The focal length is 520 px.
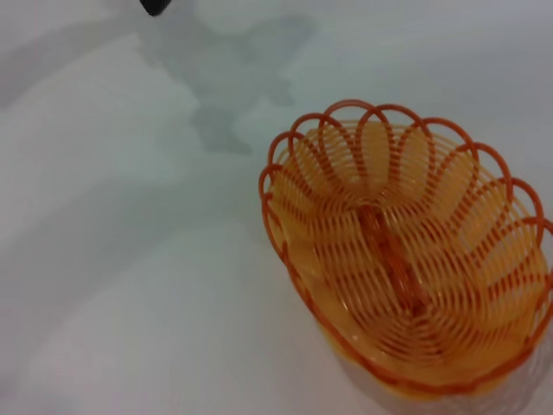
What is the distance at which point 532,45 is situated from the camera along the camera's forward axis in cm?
47.2

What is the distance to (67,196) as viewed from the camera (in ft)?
1.193

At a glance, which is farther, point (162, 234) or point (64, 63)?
point (64, 63)

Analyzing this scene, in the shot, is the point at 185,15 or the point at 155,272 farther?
the point at 185,15

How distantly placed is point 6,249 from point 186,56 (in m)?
0.239

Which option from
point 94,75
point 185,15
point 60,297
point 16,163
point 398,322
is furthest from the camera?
point 185,15

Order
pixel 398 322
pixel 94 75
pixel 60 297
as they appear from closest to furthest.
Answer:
pixel 398 322, pixel 60 297, pixel 94 75

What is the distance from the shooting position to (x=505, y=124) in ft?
1.311

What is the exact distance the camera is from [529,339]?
222 millimetres

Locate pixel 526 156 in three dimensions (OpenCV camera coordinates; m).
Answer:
(0.173, -0.037, 0.373)

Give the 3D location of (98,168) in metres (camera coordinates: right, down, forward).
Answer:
(-0.134, -0.030, 0.382)

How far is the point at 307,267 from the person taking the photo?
279 millimetres

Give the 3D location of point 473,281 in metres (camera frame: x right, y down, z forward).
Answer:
(0.100, 0.038, 0.275)

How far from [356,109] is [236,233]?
5.96 inches

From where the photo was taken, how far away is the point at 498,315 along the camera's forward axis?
0.254 metres

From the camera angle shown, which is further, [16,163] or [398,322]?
[16,163]

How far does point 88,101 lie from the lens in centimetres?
43.9

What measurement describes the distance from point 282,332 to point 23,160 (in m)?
0.242

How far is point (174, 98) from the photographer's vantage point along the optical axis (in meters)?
0.439

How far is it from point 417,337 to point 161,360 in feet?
0.435

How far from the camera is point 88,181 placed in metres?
0.373

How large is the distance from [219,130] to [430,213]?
0.592 feet

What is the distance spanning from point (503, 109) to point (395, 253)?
193 mm
